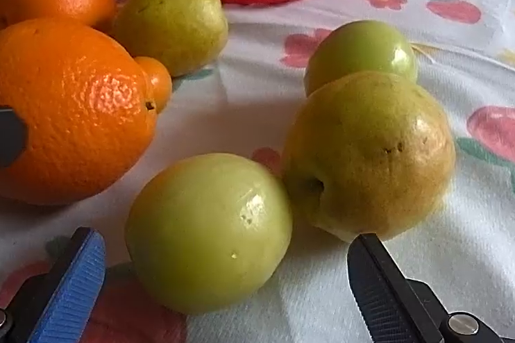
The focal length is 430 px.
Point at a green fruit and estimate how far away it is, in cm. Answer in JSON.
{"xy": [209, 232], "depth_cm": 10.8}
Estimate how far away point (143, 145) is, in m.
0.16
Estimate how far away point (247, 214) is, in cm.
11.1
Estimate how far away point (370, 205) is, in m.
0.11
